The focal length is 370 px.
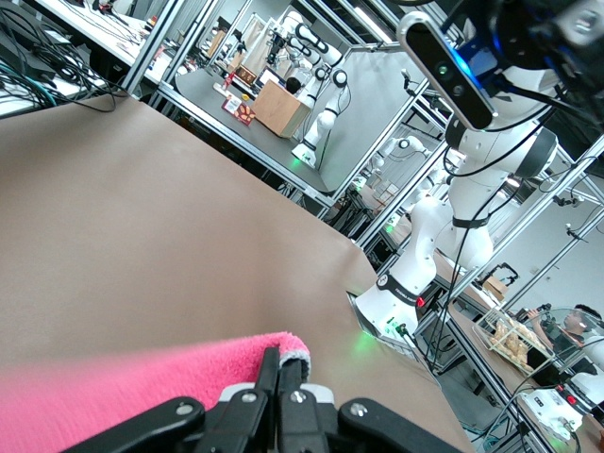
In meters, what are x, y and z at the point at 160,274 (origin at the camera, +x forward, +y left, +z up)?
(0.642, 0.253, -0.077)

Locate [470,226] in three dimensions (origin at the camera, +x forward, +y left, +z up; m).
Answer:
(0.920, -0.418, 0.009)

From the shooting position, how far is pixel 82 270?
20.85 inches

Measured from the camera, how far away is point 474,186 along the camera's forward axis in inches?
33.90

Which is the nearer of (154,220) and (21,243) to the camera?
(21,243)

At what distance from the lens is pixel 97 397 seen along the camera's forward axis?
0.349 metres

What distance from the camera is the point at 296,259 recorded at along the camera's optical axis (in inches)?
44.41

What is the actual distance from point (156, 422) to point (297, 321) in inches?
28.79

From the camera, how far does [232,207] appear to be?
113.5cm

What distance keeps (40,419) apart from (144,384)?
0.781 feet

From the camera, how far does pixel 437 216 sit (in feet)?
3.356

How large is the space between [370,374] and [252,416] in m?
0.792

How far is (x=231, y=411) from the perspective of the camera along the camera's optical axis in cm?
10.9

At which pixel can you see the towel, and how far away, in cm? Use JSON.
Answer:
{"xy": [124, 382], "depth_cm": 20.3}

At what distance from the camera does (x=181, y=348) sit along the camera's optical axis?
53.2 centimetres

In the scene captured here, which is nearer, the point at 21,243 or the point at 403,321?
the point at 21,243

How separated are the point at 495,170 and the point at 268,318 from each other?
0.594 meters

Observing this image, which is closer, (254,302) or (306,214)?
(254,302)
